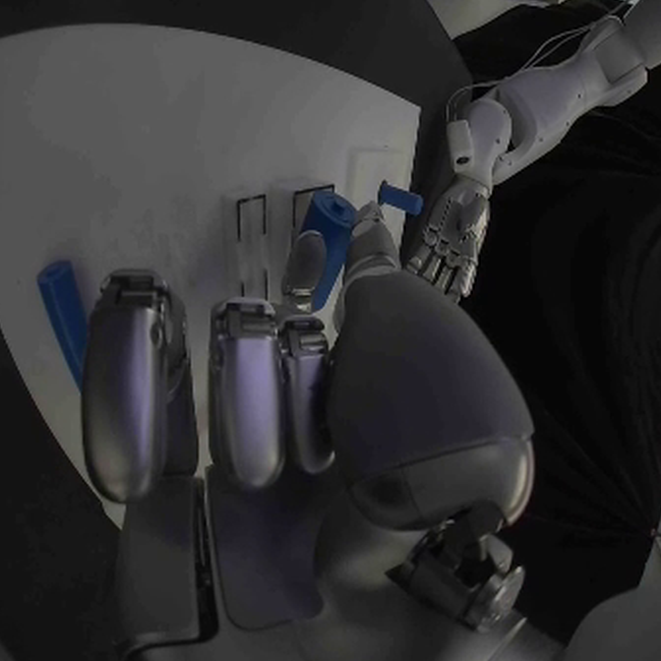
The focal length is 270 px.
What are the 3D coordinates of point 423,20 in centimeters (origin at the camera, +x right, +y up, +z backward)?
(11.9, 30.9, -22.7)

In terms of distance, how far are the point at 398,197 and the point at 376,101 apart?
7.9cm

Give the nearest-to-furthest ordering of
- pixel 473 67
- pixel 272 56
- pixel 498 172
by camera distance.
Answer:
pixel 272 56, pixel 498 172, pixel 473 67

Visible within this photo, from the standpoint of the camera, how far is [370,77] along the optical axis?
19.1 centimetres

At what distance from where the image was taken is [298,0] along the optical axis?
10.9cm

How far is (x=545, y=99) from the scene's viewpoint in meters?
0.251

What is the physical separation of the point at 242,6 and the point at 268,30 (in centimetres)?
2.0

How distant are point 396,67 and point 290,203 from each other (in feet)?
0.621

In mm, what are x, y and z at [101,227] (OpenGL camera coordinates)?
(-95, 30, -82)

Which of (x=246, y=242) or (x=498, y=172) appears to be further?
(x=498, y=172)

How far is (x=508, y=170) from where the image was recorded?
0.299 metres

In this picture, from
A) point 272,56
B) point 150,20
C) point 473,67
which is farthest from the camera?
point 473,67

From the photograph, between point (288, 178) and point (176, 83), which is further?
point (288, 178)

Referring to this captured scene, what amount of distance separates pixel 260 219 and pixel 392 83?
7.88 inches

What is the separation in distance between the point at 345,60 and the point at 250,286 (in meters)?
0.156

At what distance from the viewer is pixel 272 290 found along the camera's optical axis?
0.571 feet

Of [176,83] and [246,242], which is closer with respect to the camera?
[176,83]

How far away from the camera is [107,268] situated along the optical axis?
90 mm

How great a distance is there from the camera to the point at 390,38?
192 millimetres

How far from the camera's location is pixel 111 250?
0.291ft

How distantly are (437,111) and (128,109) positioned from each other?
44.2 centimetres

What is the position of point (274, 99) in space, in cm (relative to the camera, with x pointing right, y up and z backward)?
(-3.4, 10.7, -12.9)

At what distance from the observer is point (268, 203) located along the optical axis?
15.0 cm
